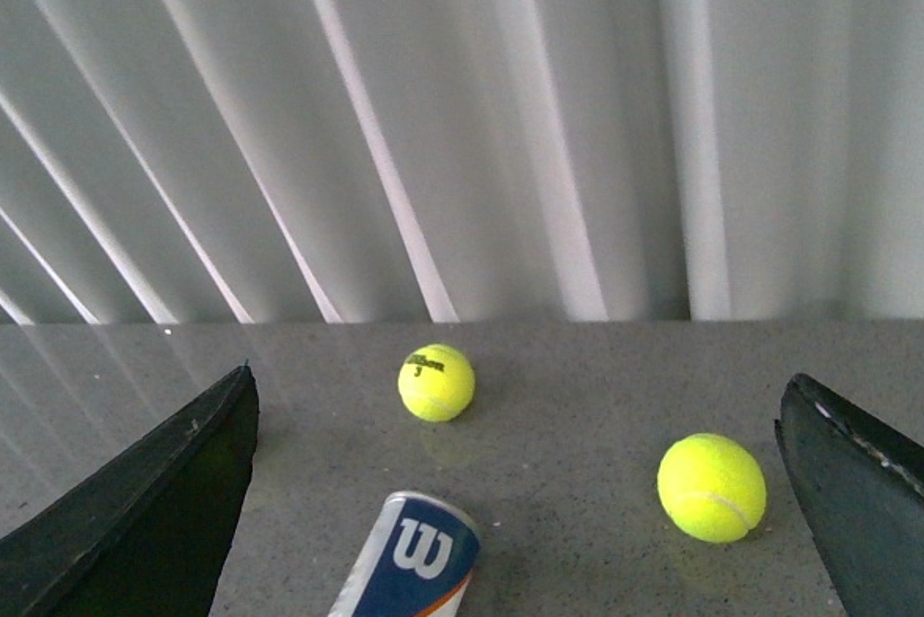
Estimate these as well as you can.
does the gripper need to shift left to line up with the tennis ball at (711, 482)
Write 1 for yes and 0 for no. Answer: 0
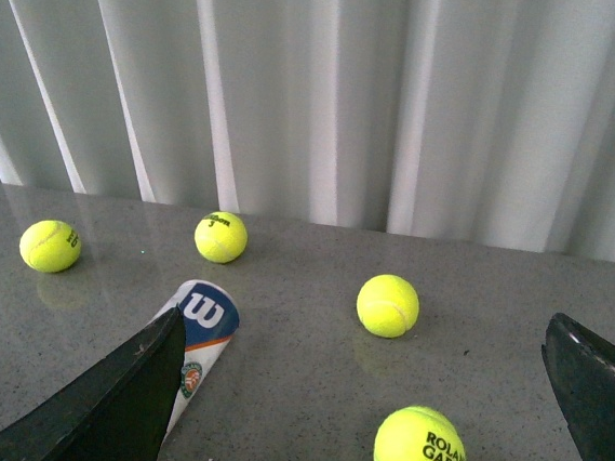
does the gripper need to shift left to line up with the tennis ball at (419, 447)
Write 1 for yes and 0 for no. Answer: 0
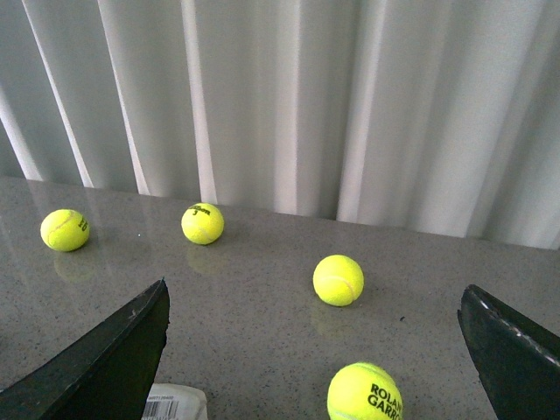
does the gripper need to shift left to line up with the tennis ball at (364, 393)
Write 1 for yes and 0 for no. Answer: 0
